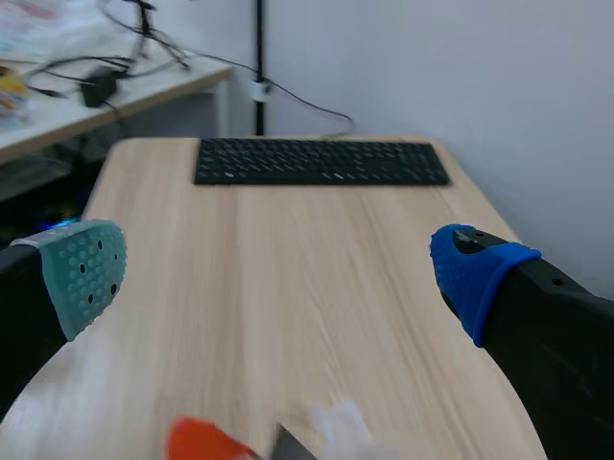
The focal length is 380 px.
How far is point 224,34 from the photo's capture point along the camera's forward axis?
0.87 metres

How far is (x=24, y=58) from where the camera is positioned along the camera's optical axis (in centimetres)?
84.8

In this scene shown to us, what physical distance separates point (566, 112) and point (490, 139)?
0.12 m

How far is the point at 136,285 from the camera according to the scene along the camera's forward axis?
1.379ft

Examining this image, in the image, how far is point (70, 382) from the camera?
13.13 inches

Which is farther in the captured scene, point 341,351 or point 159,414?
point 341,351

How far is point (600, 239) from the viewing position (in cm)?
65.9

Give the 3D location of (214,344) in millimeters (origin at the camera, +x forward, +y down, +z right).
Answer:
(375, 117, -99)

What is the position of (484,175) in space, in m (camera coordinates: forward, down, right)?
(0.717, -0.100, 0.328)

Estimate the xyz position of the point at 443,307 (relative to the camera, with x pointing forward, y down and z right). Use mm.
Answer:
(435, 92, 151)

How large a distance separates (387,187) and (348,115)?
28.4 centimetres

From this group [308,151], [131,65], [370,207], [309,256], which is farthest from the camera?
[131,65]

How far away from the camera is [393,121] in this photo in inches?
30.16

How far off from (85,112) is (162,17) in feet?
1.27

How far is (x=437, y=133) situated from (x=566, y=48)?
237 mm

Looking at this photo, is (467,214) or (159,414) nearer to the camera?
(159,414)

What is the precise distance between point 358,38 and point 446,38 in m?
0.17

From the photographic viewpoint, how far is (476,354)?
392mm

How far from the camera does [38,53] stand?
858 millimetres

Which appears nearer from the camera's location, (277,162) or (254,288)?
(254,288)

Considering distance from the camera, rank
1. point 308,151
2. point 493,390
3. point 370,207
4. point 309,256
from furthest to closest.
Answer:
point 308,151 → point 370,207 → point 309,256 → point 493,390

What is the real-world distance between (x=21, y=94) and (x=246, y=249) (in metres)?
0.61

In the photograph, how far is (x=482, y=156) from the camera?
2.304 ft
